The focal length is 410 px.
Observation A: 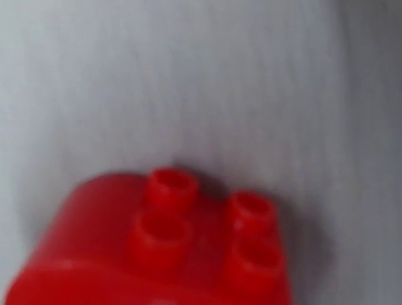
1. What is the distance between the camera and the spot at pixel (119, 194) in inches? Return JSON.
{"answer_in": 3.0}
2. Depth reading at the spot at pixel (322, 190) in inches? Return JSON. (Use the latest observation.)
{"answer_in": 3.3}
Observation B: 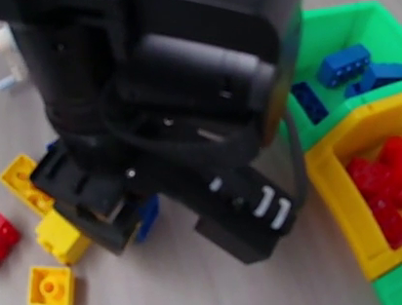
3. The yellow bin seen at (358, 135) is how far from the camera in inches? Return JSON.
{"answer_in": 13.3}
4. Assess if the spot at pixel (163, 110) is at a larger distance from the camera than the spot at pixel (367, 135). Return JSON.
{"answer": false}
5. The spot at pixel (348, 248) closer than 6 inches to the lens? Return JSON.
{"answer": false}
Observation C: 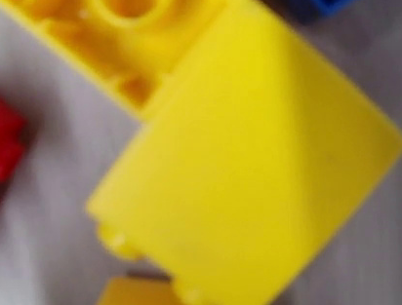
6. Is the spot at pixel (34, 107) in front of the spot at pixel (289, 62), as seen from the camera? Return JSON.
{"answer": false}
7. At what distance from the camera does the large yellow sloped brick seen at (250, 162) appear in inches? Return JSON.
{"answer_in": 2.2}
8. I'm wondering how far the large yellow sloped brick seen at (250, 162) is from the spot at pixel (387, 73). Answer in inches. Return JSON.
{"answer_in": 1.8}
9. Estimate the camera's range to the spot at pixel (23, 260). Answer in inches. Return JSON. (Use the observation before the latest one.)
{"answer_in": 12.0}
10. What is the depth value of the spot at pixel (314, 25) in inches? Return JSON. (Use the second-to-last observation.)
{"answer_in": 15.3}
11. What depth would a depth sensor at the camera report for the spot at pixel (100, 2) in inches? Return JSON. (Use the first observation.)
{"answer_in": 2.8}
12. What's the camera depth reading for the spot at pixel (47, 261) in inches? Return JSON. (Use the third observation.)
{"answer_in": 3.7}
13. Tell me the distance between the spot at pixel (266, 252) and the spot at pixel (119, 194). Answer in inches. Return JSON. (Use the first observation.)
{"answer_in": 1.2}
